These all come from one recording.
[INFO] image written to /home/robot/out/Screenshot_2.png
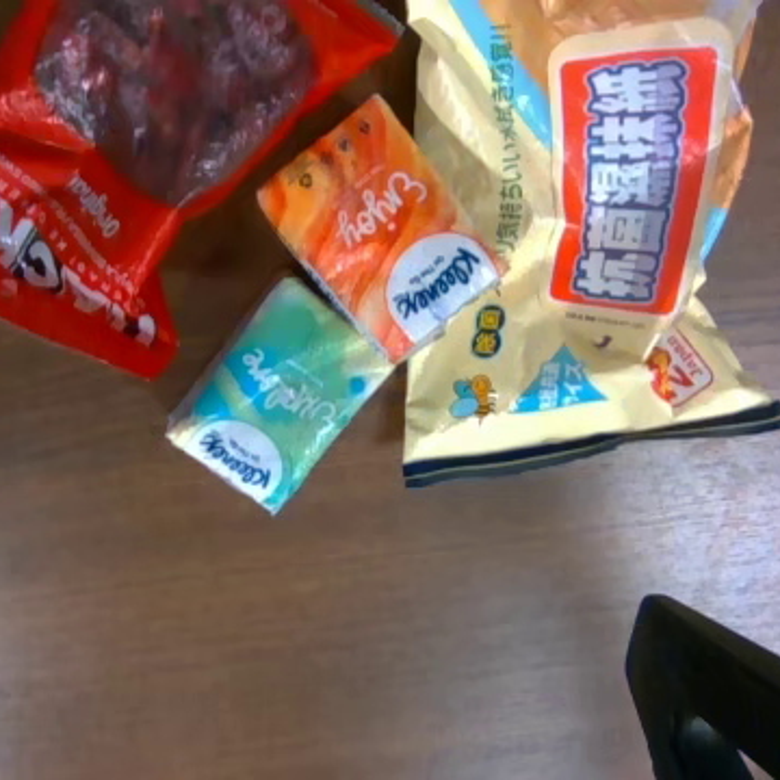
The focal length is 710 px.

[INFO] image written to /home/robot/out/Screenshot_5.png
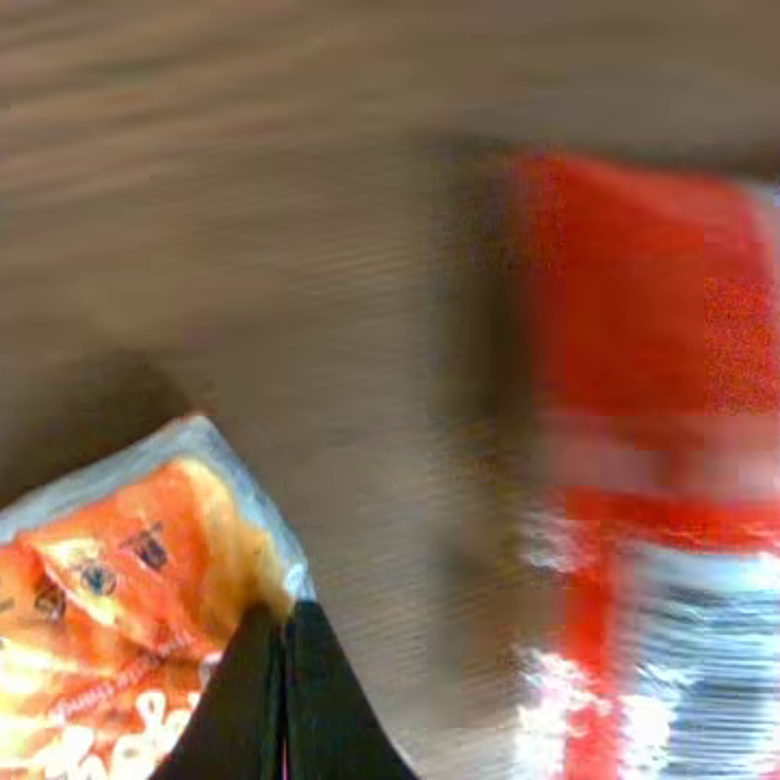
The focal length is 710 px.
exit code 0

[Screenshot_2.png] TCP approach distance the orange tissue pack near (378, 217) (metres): 0.156
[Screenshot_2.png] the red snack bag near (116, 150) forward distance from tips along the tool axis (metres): 0.164
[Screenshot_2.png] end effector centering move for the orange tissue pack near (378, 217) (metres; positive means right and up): (0.029, 0.023)
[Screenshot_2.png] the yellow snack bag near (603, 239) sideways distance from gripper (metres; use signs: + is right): 0.109
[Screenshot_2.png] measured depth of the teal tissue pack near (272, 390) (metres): 0.249
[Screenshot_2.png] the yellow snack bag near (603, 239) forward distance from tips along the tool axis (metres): 0.170
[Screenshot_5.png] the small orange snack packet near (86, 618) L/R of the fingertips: left
